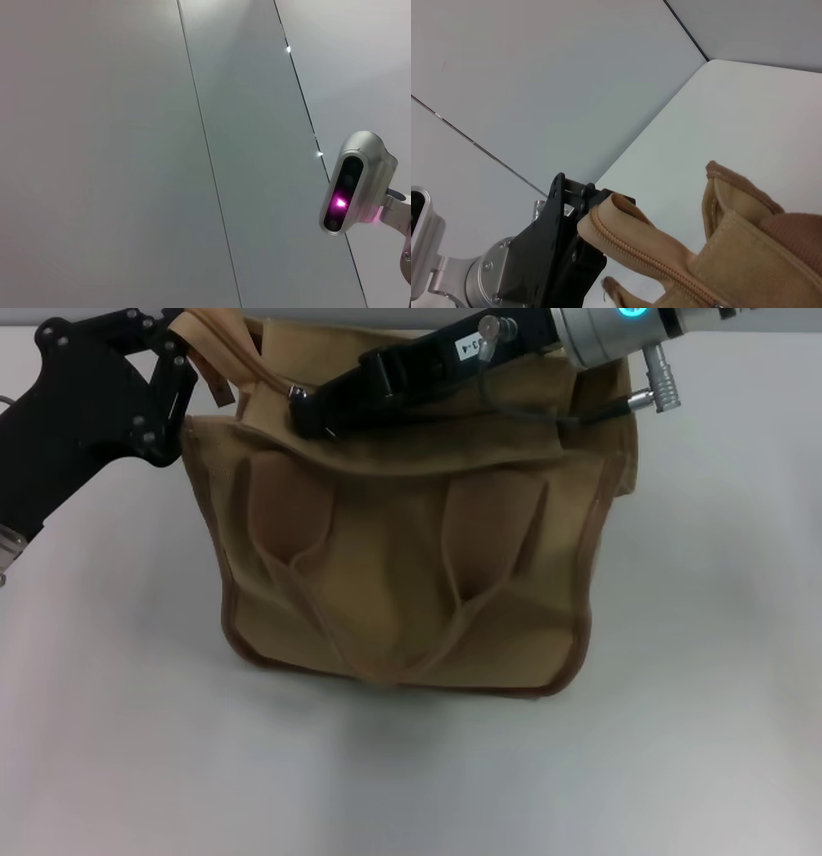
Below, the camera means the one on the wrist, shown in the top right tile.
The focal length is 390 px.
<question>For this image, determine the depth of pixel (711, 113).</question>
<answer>620 mm</answer>
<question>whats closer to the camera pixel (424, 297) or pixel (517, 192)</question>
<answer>pixel (424, 297)</answer>
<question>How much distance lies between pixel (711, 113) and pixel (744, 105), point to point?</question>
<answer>57 mm</answer>
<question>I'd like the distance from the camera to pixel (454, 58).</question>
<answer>600 mm</answer>
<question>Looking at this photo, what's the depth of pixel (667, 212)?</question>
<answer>550 mm</answer>
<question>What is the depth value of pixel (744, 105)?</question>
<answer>578 mm</answer>
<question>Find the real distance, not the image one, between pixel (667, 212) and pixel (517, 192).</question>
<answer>305 mm</answer>
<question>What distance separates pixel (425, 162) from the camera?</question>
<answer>637 mm</answer>
